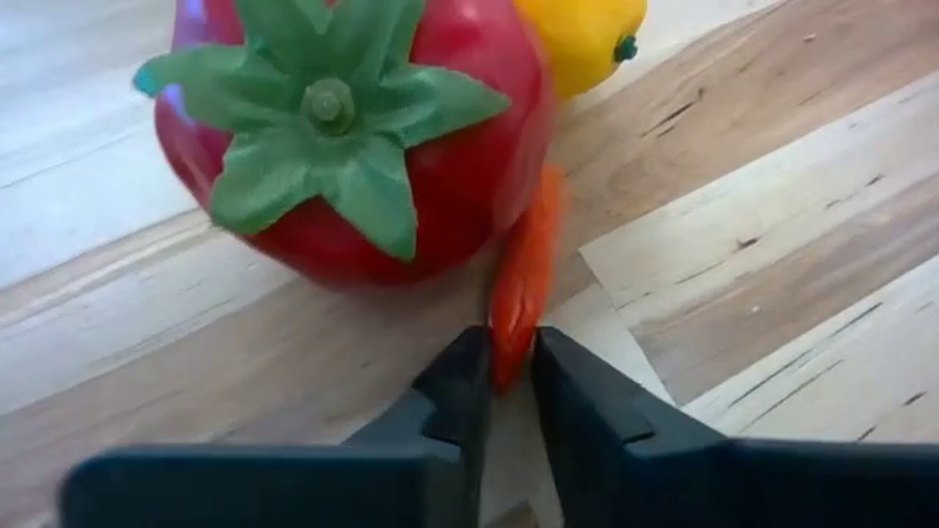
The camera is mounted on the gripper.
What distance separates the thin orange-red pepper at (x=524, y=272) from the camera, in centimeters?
It's roughly 11 cm from the lens.
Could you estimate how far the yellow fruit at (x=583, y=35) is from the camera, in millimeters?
Approximately 99 mm.
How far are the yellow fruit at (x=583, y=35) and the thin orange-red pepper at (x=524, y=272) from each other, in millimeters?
Straight line: 51 mm.
